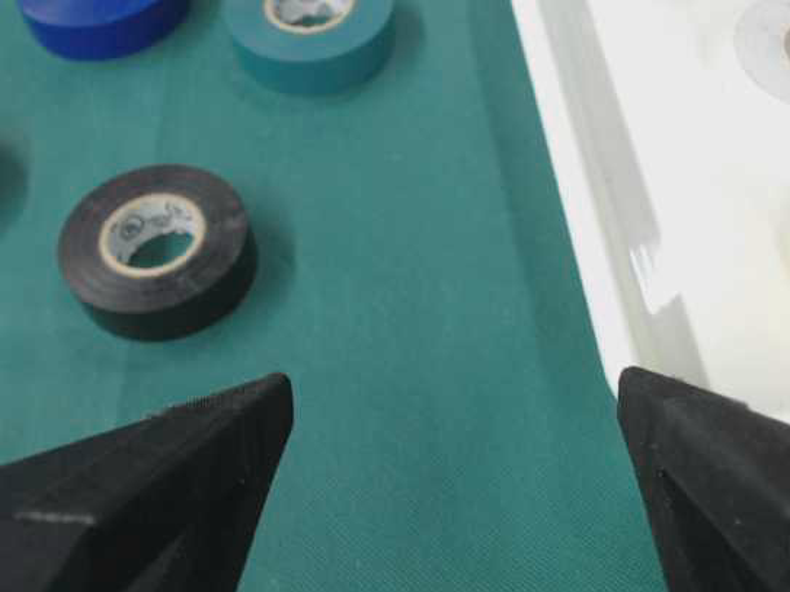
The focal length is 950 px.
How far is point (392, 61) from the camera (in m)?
0.399
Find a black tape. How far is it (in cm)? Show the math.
Location: (163, 304)
Endpoints: (71, 288), (247, 217)
Size in pixels = √((247 - 71)² + (288 - 217)²) = 190 px
True size ≈ 6.3 cm
Distance = focal length × true size / size in pixels = 950 × 6.3 / 190 = 31.5 cm
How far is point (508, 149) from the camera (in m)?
0.370
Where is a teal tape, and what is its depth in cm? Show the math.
Location: (330, 57)
Endpoints: (237, 47), (392, 47)
Size in pixels = 392 - 237 = 155 px
True size ≈ 6.3 cm
Distance = focal length × true size / size in pixels = 950 × 6.3 / 155 = 38.6 cm
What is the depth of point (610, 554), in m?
0.282
